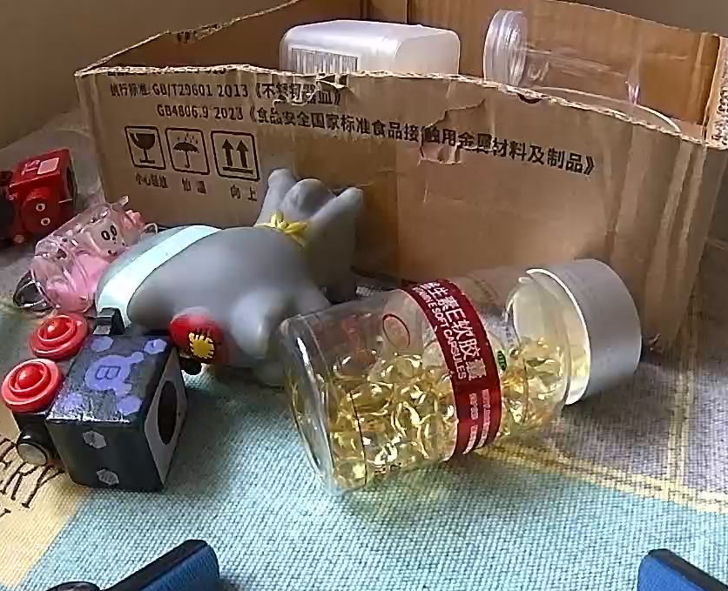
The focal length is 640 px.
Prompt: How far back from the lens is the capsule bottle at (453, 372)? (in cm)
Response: ~14.6 cm

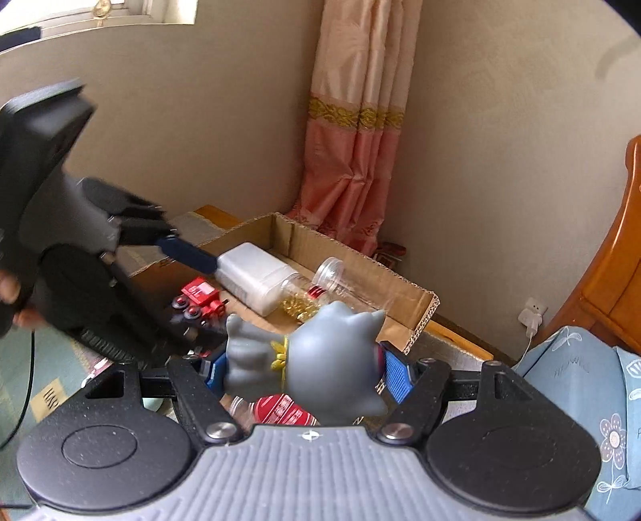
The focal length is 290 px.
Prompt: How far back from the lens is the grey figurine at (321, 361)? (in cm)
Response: ~11.2 cm

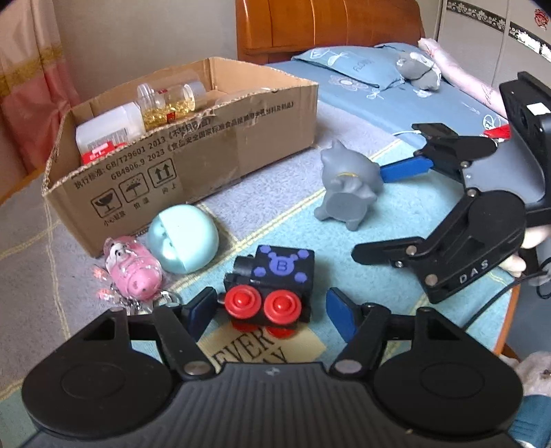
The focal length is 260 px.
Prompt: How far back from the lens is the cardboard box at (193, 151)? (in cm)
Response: ~18.1 cm

